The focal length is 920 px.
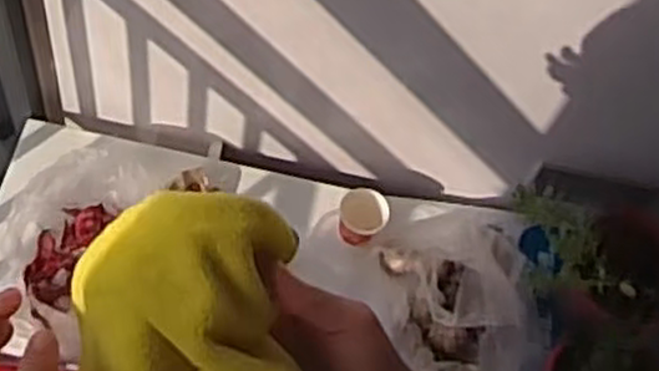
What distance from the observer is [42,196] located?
124.4 cm

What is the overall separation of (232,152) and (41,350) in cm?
99.6

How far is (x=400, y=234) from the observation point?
4.382 feet

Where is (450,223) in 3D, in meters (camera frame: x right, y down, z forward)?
(0.171, 0.053, 1.370)

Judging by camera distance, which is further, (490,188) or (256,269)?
(490,188)

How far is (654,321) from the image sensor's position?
1.219m

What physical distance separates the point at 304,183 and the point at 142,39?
327 mm

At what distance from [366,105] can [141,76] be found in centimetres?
32.6

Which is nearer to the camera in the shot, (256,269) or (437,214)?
(256,269)

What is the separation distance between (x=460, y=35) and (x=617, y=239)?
36.7 cm

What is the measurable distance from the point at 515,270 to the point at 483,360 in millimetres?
139

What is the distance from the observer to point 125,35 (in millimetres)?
1242

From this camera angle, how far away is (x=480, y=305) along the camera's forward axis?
121.3 cm

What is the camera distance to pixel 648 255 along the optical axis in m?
1.279

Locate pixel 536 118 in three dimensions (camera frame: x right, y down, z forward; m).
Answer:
(0.272, -0.090, 1.268)

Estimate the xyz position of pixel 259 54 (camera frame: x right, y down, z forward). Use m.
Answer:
(-0.098, -0.183, 1.270)

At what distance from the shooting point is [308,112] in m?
1.351

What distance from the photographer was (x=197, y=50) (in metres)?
1.267

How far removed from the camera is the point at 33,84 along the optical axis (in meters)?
1.346

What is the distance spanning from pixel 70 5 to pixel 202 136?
1.003 ft
